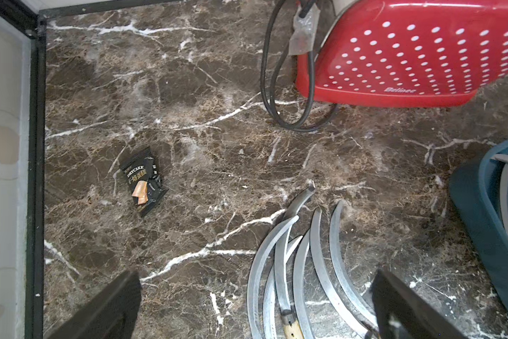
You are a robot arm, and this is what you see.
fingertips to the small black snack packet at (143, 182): 0.283 metres
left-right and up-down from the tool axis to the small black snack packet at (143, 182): left 0.159 metres, down 0.099 metres
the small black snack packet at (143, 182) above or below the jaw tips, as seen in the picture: above
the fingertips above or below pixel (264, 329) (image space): above
